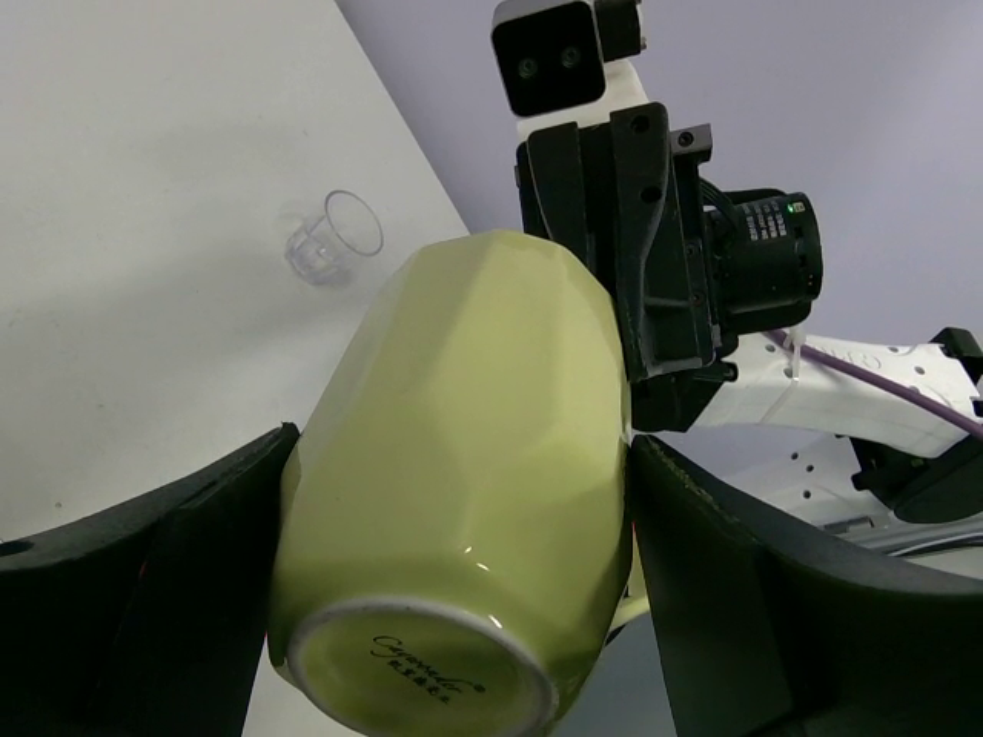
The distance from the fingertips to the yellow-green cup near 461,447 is 43 millimeters.
